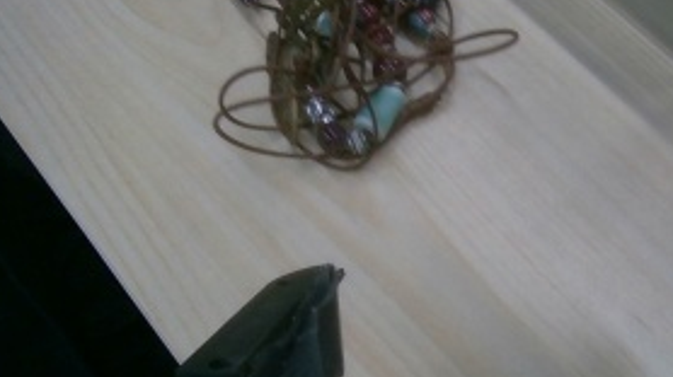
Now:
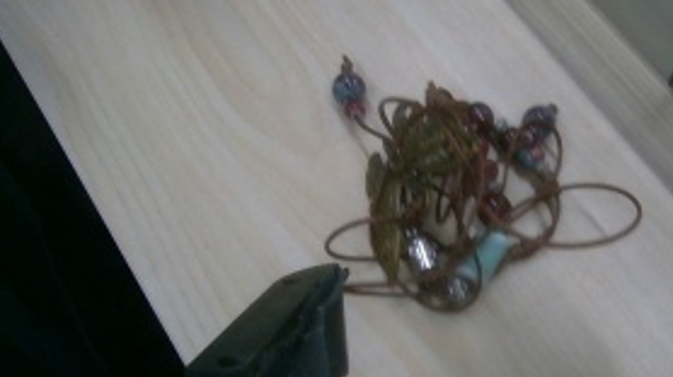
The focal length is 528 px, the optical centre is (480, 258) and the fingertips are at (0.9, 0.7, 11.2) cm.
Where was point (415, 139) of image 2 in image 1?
out of view
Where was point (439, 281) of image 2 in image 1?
[338, 136]
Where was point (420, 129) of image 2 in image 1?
out of view
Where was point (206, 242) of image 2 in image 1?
[112, 132]
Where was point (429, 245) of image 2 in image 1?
[328, 105]
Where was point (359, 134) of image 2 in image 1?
[255, 18]
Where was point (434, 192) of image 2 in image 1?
[325, 51]
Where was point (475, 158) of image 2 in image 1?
[365, 20]
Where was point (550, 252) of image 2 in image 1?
[448, 107]
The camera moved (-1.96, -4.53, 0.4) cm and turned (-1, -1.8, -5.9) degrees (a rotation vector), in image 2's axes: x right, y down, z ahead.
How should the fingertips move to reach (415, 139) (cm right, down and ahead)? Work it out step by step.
Same point in image 1: out of view, so can't triangulate
Depth ≈ 13.9 cm
Right of the camera = (x - centre x) · depth / focal length = (415 - 480) · 13.9 / 528 = -1.7 cm
Down from the camera = (y - centre y) · depth / focal length = (139 - 258) · 13.9 / 528 = -3.1 cm
From the fingertips = (right, down, depth) - fingertips = (-1.7, -3.1, 13.9) - (0.9, 0.7, 11.2) = (-2.6, -3.8, 2.7) cm
Between the fingers? no
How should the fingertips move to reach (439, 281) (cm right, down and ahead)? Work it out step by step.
Same point in image 1: (338, 136)
Lens distortion: small
With the camera's turn undone = (338, 136) rotated by (1, 1.8, 5.9) degrees = (369, 114)
Shift in y = 114 - 281 = -167 px
Pixels from centre = 114 - 258 = -144 px
Depth = (focal length · move down - pixels from centre · move ahead) / shift = (528 · (-4.53) - (-144) · 0.4) / (-167) = (-2391.84 - (-57.6)) / (-167) = -2334.24 / (-167) = 14.0 cm
Right of the camera = (x - centre x) · depth / focal length = (439 - 480) · 14.0 / 528 = -1.1 cm
Down from the camera = (y - centre y) · depth / focal length = (281 - 258) · 14.0 / 528 = 0.6 cm
From the fingertips = (right, down, depth) - fingertips = (-1.1, 0.6, 14.0) - (0.9, 0.7, 11.2) = (-2.0, -0.1, 2.8) cm
Between the fingers? no
